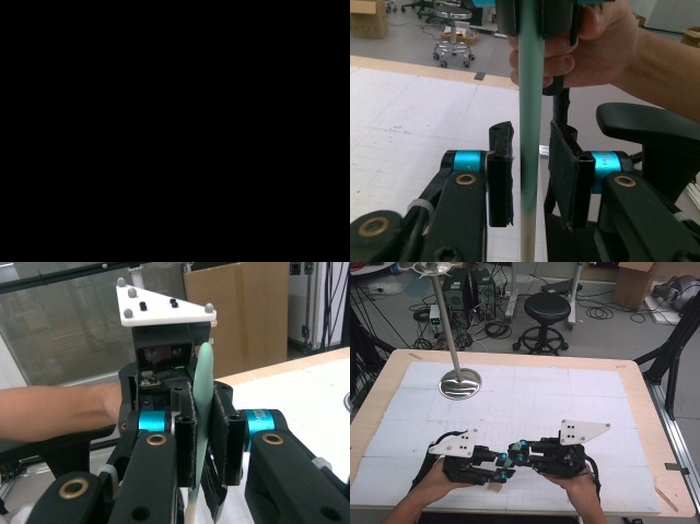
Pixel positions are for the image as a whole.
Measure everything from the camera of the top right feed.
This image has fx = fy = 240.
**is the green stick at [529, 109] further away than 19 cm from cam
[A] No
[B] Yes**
A

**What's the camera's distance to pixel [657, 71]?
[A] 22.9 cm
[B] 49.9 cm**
A

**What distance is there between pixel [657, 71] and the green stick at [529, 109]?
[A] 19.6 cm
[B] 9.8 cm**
A

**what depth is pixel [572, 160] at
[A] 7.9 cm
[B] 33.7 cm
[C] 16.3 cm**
A

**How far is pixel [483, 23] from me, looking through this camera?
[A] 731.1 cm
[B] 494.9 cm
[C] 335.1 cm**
C

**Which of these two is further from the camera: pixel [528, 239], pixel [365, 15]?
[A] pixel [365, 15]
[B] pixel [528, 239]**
A

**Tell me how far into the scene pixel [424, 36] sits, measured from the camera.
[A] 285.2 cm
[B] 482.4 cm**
A

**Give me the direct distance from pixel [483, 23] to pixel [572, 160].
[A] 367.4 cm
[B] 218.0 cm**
A

